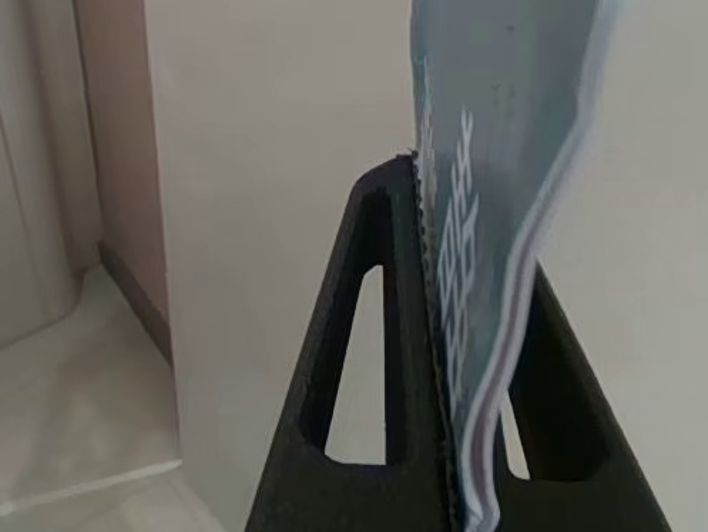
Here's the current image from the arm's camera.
**Need to know how much deeper the surface at x=6, y=261 is than the surface at x=69, y=0. Measure in cm. Just the number.**
14.7

**Say how far the surface at x=691, y=244 is from the surface at x=660, y=290. Measure in cm. Just the number.**
2.5

**Tell me the distance from the viewpoint to the surface at x=627, y=274. Measure in cm. Just the number.**
31.3

**From this vantage point, how far off is the surface at x=163, y=395 in cm? Just the number.**
107.0

